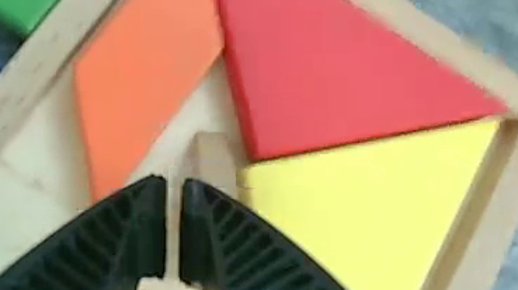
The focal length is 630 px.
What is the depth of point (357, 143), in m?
0.153
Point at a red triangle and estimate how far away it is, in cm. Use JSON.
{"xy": [323, 76], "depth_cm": 15.4}
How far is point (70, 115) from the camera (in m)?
0.147
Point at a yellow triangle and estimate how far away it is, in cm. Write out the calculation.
Pixel: (369, 208)
Edges: (297, 156), (448, 229)
Size in pixels = √((448 − 297)² + (229 − 156)²) = 168 px
Physical size ≈ 4.1 cm
Depth = focal length × physical size ÷ size in pixels = 630 × 4.1 ÷ 168 = 15.4 cm
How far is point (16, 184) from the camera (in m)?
0.140
